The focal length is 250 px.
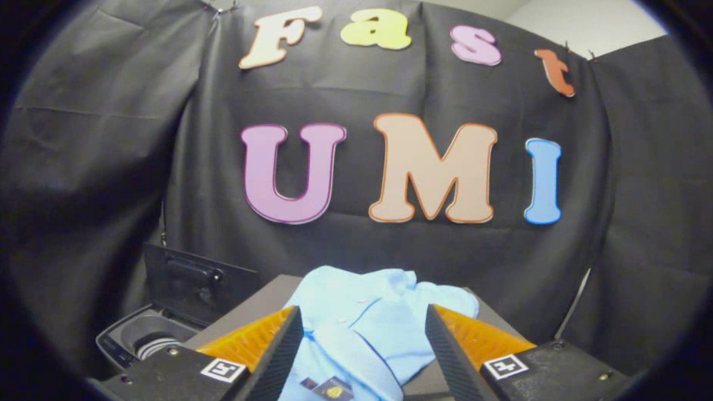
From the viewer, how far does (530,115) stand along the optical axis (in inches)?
23.01

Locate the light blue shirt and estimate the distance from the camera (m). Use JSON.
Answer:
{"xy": [364, 333], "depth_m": 0.209}

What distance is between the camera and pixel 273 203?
0.653 m

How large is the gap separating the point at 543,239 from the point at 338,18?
1038mm

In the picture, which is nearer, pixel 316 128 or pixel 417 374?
pixel 417 374

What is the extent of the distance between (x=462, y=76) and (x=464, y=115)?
0.153m

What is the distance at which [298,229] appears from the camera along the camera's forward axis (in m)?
0.650

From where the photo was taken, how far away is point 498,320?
263 millimetres

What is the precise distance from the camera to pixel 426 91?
59.8cm

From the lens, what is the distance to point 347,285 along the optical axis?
1.144 ft

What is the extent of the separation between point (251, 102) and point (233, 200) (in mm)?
330

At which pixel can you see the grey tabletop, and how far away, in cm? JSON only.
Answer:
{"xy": [425, 383], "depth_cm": 14.9}

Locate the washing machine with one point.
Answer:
[142, 337]

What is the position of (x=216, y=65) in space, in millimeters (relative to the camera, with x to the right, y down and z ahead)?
(-476, -519, 622)

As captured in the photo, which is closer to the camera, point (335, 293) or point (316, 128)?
point (335, 293)

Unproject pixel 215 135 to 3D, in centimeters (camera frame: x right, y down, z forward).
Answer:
(-42.5, -22.3, 64.6)

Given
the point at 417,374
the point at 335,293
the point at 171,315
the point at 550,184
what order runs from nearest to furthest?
the point at 417,374 → the point at 335,293 → the point at 171,315 → the point at 550,184

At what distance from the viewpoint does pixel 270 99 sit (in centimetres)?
62.8

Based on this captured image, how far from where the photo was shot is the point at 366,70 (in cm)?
60.8

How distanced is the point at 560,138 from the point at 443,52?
48.4 cm
